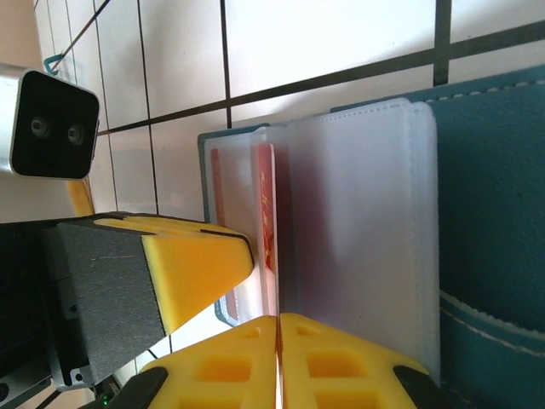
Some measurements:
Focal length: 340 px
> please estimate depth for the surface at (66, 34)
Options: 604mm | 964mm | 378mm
378mm
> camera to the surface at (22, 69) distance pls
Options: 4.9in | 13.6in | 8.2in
4.9in
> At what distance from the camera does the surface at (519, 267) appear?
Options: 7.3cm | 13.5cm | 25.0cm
7.3cm
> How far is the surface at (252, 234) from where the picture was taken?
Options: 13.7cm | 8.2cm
13.7cm
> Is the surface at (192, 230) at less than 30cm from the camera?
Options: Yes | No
Yes
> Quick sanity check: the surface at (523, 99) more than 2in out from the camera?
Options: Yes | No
Yes
